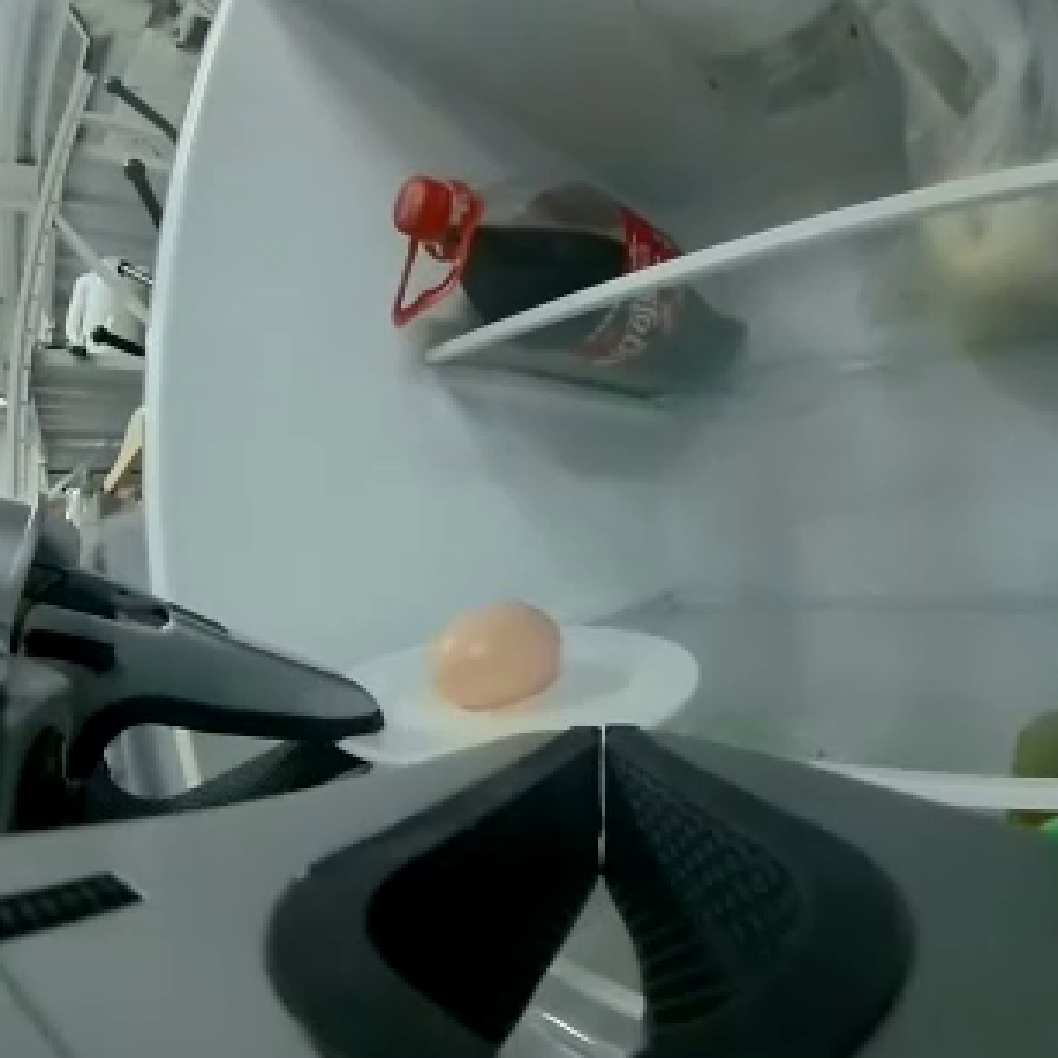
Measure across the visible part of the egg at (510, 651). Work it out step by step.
True size ~ 4.9 cm
Edge pixels: (434, 671), (558, 640)
Apparent size = sqrt((558 - 434)**2 + (671 - 640)**2) = 128 px
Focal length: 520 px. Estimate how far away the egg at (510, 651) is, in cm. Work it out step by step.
Depth = focal length * true size / apparent size = 520 * 4.9 / 128 = 19.9 cm
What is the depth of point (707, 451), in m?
0.495
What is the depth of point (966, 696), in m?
0.354
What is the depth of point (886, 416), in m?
0.402
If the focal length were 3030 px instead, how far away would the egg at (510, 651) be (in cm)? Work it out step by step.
Depth = focal length * true size / apparent size = 3030 * 4.9 / 128 = 116.0 cm
